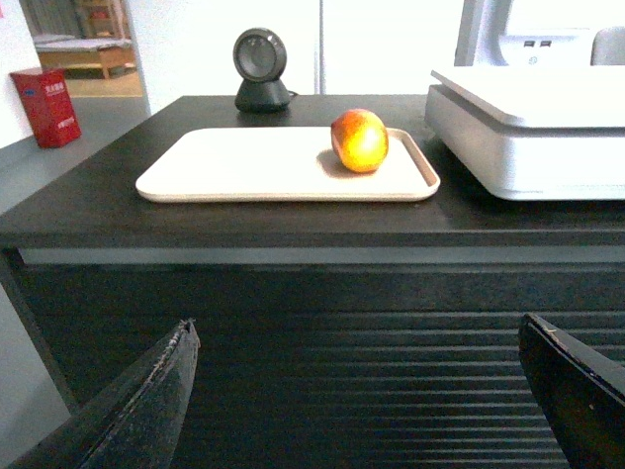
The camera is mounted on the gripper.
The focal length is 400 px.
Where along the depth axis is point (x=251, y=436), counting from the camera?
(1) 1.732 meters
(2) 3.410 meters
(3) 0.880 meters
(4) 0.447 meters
4

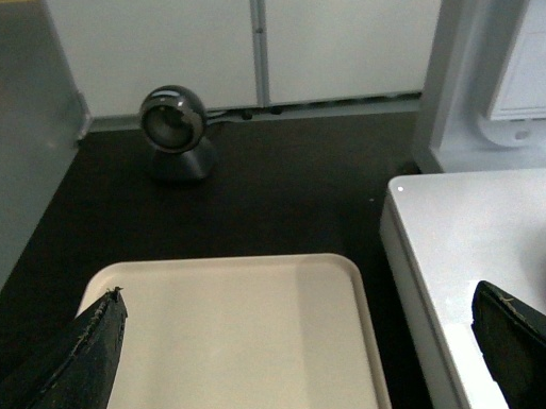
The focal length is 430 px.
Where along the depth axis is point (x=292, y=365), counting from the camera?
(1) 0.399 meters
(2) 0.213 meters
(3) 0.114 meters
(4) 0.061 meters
1

